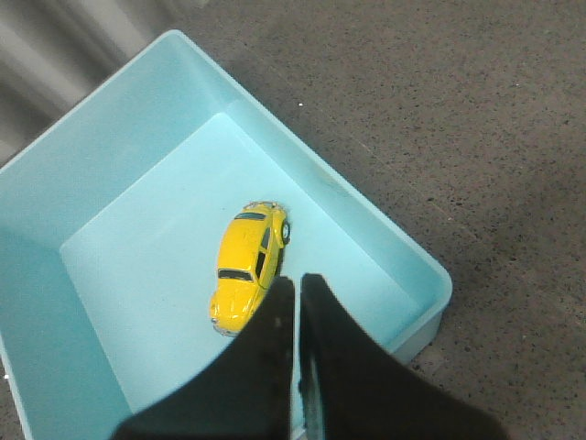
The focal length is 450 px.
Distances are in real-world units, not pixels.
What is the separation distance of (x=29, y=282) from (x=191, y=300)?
12.7cm

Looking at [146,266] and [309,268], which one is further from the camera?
[146,266]

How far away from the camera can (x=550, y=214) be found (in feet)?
1.083

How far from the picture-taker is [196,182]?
431mm

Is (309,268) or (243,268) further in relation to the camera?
(309,268)

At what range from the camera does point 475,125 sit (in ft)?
1.251

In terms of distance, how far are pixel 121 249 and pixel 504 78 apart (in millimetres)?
376

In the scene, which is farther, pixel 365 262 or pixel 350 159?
pixel 350 159

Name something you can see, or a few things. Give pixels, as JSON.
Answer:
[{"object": "blue box", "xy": [366, 234]}]

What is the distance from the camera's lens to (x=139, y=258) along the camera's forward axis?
413 millimetres

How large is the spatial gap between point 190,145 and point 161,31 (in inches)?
7.98

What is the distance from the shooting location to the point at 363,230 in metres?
0.319

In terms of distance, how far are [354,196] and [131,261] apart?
0.243 m

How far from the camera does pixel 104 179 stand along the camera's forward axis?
0.434 metres

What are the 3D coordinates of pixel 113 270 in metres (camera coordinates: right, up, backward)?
(-0.164, -0.063, -0.415)

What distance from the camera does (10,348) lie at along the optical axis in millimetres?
294

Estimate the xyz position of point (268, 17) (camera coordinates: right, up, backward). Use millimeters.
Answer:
(-29, 213, -525)

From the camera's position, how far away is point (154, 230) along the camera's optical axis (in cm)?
42.2
